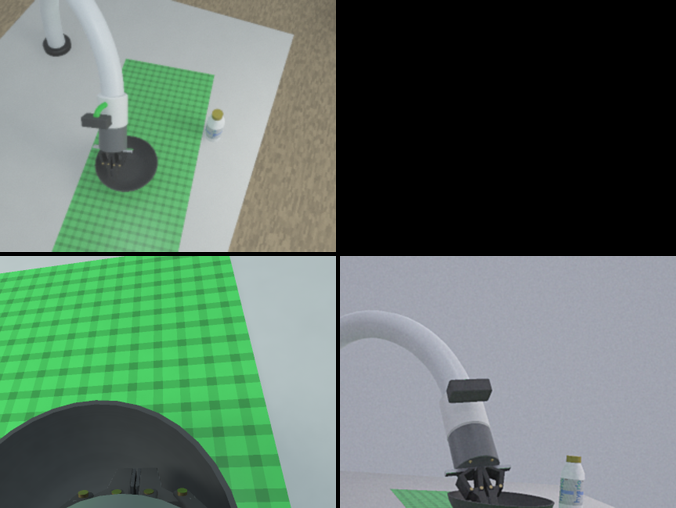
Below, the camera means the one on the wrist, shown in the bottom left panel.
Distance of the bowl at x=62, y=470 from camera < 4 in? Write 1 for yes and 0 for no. 0
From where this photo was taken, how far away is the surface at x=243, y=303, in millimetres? 264 mm.
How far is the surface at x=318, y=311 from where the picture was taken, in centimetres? 25 cm.
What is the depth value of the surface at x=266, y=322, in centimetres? 25 cm.
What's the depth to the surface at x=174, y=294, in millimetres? 281 mm.
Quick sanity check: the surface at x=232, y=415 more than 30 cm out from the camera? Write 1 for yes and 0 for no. 0
